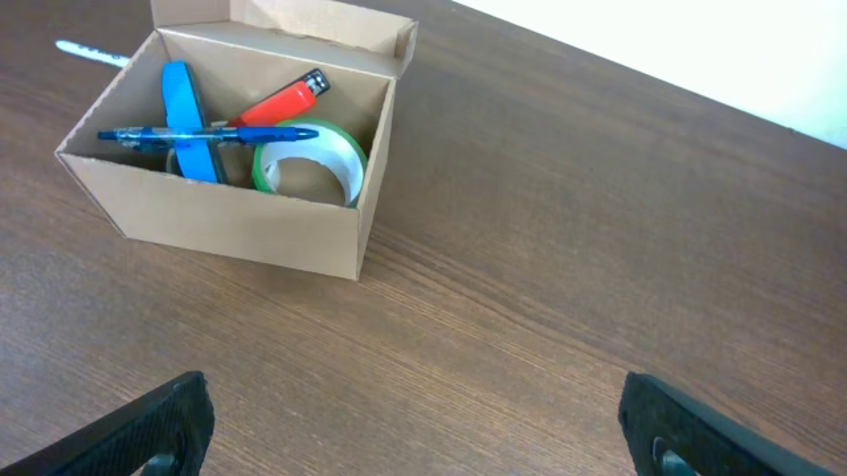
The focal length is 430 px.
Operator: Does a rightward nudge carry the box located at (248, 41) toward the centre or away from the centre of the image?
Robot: toward the centre
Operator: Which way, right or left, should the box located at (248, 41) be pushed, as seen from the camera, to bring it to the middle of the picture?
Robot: right
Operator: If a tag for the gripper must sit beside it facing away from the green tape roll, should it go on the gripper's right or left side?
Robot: right
